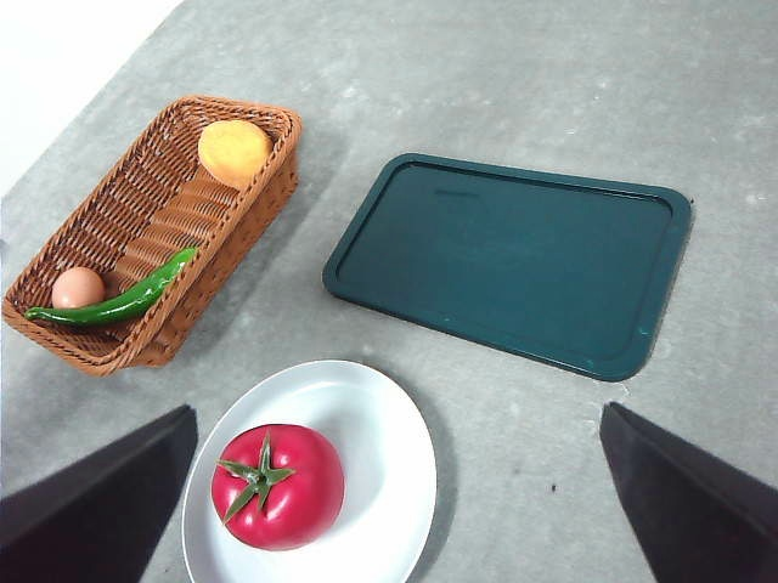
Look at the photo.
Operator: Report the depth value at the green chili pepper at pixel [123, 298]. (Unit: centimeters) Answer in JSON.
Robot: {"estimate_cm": 49.5}
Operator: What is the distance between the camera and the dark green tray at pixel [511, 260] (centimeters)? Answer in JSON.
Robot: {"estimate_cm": 43.1}
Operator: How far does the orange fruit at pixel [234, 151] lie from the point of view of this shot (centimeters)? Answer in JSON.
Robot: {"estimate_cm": 51.1}
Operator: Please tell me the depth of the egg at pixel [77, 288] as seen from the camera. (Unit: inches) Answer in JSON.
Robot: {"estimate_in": 20.0}
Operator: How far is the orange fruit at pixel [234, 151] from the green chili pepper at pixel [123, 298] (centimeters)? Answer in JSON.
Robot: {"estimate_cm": 16.7}
